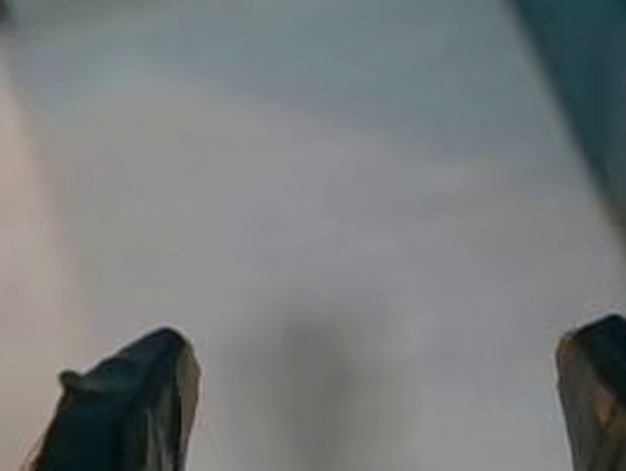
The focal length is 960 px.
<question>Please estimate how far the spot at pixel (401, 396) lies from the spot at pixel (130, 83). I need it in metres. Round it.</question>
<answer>about 0.38 meters</answer>
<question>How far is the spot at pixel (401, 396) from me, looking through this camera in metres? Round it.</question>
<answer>about 0.75 meters</answer>
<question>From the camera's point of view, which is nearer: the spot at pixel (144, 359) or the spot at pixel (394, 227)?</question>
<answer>the spot at pixel (144, 359)</answer>
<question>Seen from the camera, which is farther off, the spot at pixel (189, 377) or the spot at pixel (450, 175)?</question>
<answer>the spot at pixel (450, 175)</answer>
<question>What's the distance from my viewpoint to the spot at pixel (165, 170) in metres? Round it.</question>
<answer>about 0.84 meters</answer>
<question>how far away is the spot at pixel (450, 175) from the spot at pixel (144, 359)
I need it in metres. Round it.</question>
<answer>about 0.74 meters</answer>
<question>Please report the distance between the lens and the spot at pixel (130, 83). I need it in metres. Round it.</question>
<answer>about 0.88 meters</answer>
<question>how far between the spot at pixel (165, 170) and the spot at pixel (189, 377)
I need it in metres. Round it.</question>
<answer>about 0.75 meters</answer>
